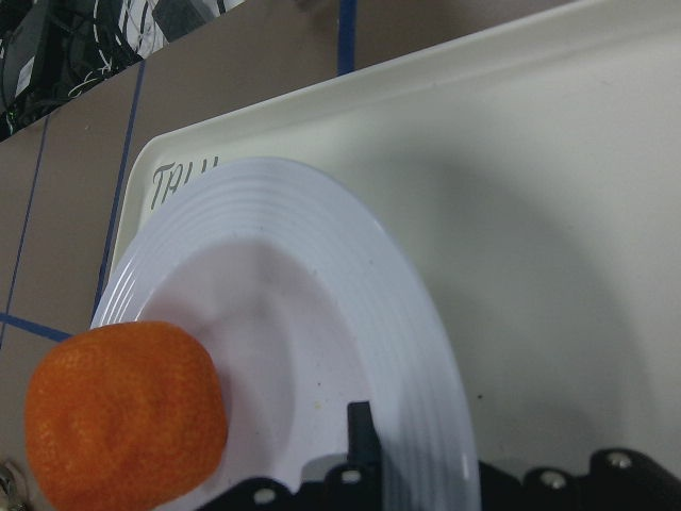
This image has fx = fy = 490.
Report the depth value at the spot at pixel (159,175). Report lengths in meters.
0.343 meters.
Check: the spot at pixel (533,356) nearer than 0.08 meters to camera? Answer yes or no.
No.
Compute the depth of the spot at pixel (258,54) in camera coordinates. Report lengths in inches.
11.5 inches.
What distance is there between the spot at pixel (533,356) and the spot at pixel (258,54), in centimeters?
23.1 centimeters.
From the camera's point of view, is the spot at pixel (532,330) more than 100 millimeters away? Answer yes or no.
Yes.
